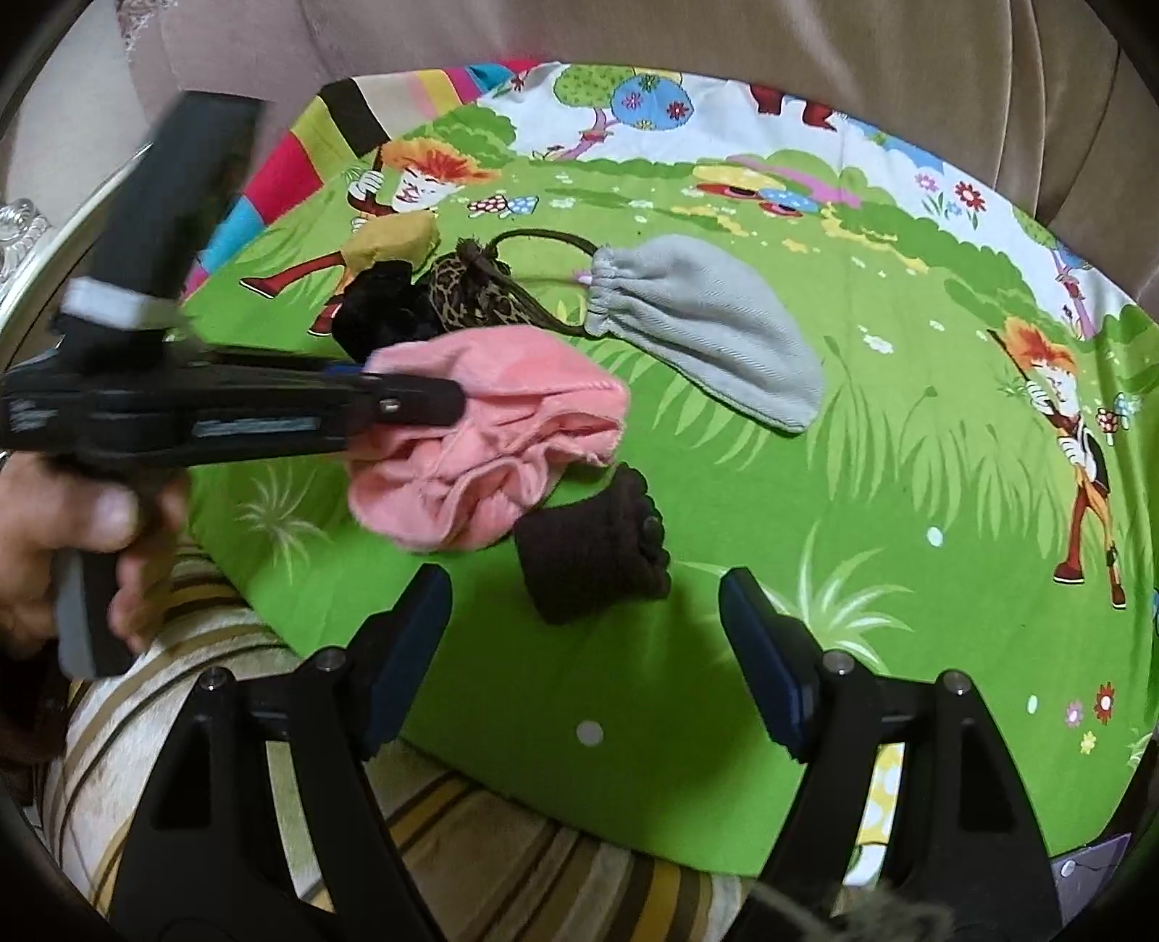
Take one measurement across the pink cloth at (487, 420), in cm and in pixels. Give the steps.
True size ~ 8.7 cm
Edges: (485, 328), (491, 545)
Apparent size = sqrt((491 - 485)**2 + (545 - 328)**2) = 217 px
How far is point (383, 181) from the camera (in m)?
0.329
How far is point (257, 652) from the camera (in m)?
0.143
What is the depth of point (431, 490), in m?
0.156
